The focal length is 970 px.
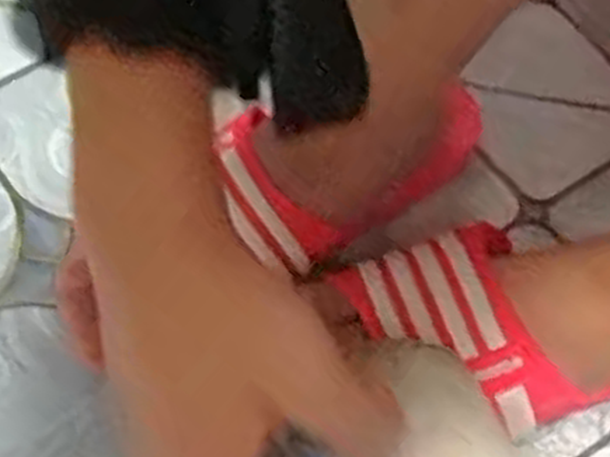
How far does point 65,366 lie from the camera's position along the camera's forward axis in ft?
1.42

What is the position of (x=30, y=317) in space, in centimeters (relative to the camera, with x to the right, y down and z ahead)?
(-12.9, 4.1, 44.1)

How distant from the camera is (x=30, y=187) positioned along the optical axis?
1.581ft

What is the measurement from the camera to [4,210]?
46.8 centimetres

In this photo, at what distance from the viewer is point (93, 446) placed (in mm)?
414

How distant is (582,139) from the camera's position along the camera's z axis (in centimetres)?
55.2

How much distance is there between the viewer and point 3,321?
438 mm

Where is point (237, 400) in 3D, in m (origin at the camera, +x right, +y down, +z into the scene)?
(-0.020, 0.050, 0.279)

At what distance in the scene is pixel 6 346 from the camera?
0.43 m

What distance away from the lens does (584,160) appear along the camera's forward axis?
0.55 meters

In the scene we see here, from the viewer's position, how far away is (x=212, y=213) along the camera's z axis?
264 mm
